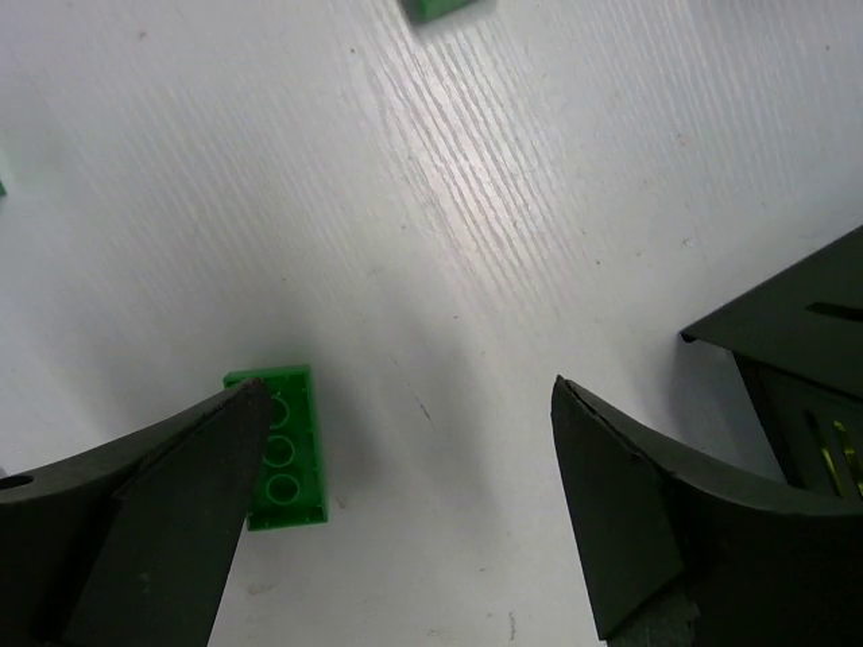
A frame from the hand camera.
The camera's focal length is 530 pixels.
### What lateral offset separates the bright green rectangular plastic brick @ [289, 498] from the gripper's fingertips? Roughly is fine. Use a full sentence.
Laterally, the bright green rectangular plastic brick @ [289, 498] lies away from the gripper tips by 5 centimeters to the left.

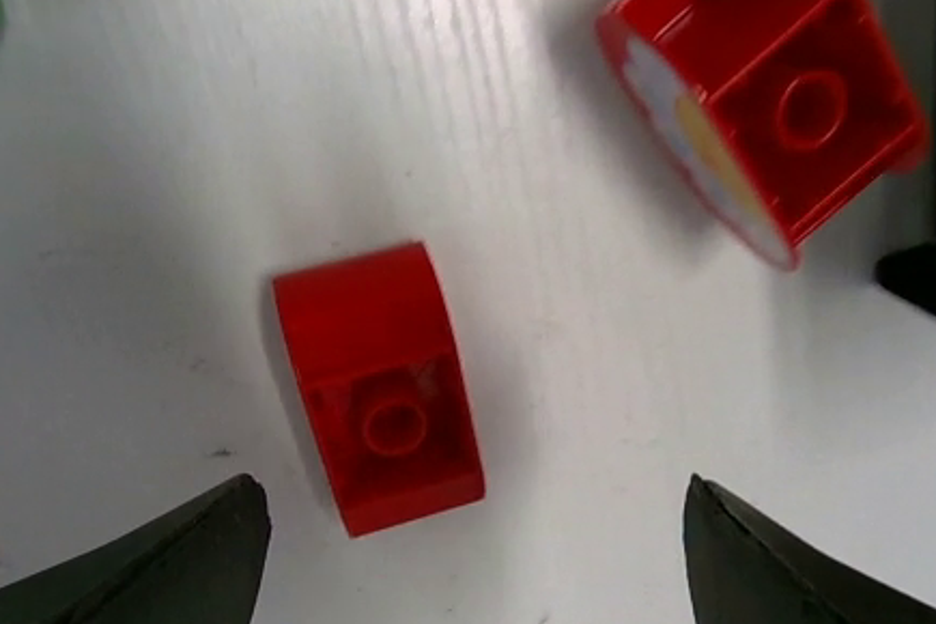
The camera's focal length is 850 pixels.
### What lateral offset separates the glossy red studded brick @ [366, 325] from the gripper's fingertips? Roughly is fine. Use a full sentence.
Laterally, the glossy red studded brick @ [366, 325] lies away from the gripper tips by 2 centimeters to the left.

